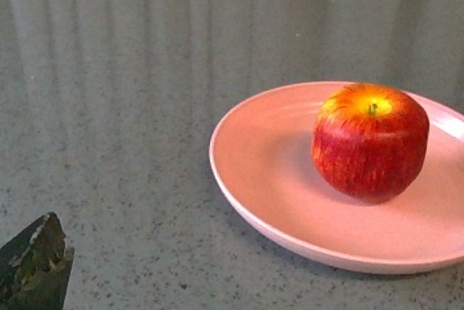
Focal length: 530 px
Give the straight-line distance between the plate seen at [269, 169] and the tool tip. 10.5 in
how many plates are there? there's one plate.
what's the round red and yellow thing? it looks like an apple.
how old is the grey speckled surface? can't tell from a photo
